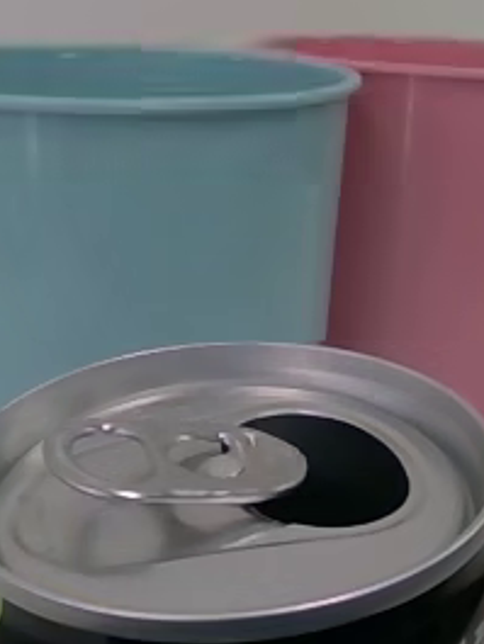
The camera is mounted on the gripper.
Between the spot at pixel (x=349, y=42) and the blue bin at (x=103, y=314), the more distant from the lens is the spot at pixel (x=349, y=42).
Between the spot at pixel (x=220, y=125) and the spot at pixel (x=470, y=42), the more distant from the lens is the spot at pixel (x=470, y=42).
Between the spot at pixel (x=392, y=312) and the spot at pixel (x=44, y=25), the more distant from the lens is the spot at pixel (x=44, y=25).
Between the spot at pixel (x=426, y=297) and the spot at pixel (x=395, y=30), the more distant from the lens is the spot at pixel (x=395, y=30).
